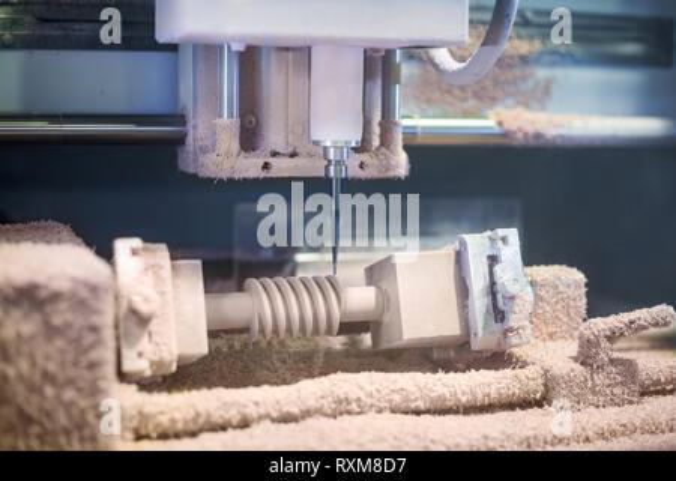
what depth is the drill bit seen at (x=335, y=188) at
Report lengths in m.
It's 0.720 m away.
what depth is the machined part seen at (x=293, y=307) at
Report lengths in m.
It's 0.674 m away.
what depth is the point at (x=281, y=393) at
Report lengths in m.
It's 0.618 m away.
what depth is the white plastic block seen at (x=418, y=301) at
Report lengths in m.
It's 0.681 m away.
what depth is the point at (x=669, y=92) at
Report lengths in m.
It's 0.929 m away.
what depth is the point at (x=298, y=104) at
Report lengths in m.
It's 0.730 m away.
